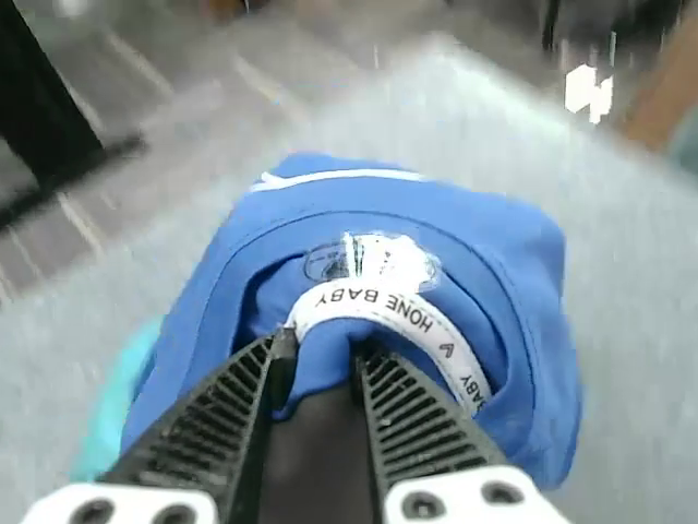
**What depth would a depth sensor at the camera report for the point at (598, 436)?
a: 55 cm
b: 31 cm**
b

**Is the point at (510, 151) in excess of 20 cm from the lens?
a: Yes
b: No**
a

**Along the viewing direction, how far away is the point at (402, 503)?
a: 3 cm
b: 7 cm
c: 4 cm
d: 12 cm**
b

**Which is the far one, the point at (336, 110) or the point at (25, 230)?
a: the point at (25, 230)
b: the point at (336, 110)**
a

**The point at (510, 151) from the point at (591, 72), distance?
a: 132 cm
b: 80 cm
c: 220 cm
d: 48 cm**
a

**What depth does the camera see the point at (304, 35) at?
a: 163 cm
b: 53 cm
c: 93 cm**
a

